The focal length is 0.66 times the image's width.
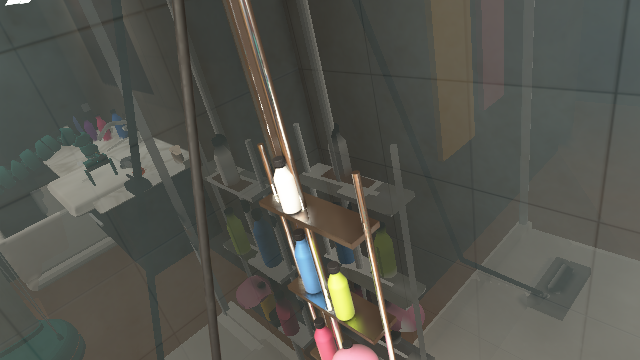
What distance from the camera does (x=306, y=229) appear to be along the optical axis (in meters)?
1.054

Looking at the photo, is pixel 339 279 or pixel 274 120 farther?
pixel 339 279

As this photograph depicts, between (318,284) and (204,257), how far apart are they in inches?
16.65

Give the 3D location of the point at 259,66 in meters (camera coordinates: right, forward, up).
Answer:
(-0.121, 0.853, 0.227)

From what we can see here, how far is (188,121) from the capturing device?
0.769 m

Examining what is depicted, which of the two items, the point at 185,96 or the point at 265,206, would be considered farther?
the point at 265,206

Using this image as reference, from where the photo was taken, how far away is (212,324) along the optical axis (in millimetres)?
892

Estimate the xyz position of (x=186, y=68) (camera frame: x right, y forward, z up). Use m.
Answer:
(-0.233, 0.743, 0.194)

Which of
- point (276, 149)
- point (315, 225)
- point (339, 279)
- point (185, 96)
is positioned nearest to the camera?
point (185, 96)

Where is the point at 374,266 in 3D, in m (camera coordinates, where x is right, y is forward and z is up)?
(0.120, 0.940, -0.191)

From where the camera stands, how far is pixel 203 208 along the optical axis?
82.1cm

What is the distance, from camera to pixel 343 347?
1189 mm

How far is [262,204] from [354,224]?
0.280 m

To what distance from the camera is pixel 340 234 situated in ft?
2.989

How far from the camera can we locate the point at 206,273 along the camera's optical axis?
0.858 m

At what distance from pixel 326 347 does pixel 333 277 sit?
36.8 cm

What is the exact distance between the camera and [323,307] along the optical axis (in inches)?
45.17

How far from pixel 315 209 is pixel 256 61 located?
367 millimetres

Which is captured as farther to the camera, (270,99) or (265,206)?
(265,206)

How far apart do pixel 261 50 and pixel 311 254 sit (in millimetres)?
525

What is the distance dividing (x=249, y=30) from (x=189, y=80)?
0.161m

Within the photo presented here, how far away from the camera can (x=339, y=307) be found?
3.482 ft

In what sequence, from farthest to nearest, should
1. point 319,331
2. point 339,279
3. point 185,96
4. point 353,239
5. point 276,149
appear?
point 319,331
point 276,149
point 339,279
point 353,239
point 185,96
